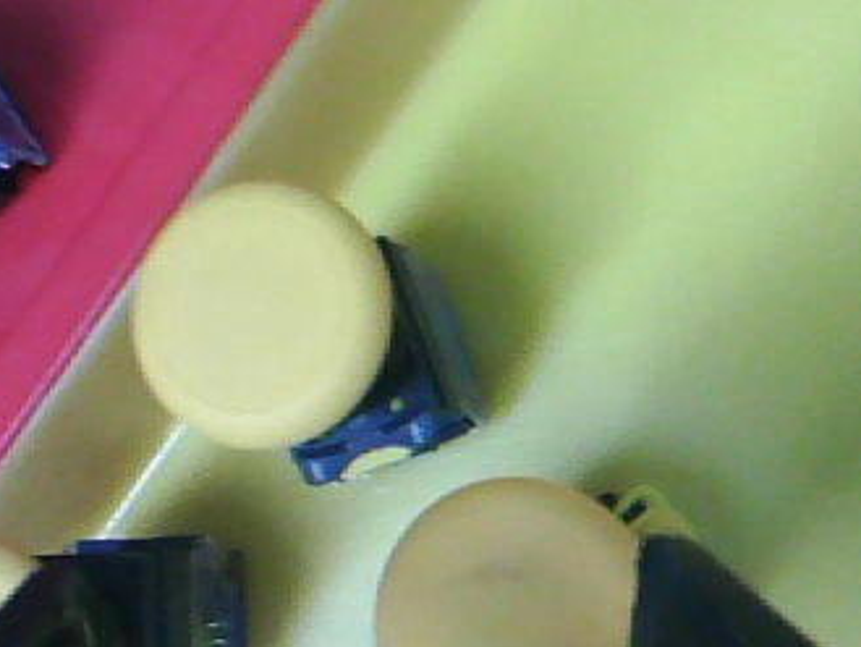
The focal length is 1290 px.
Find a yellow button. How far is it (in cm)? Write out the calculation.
Position in the image: (260, 326)
Edges: (203, 431), (321, 196)
Size in the image = sqrt((321 - 203)**2 + (431 - 196)**2) = 263 px
Actual size ~ 3.7 cm
Depth = focal length * actual size / size in the image = 1290 * 3.7 / 263 = 18.1 cm
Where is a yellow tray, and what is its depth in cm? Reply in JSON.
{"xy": [755, 58], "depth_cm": 24.3}
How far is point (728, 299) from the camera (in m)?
0.24
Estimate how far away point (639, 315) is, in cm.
24.1
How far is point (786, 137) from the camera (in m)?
0.24
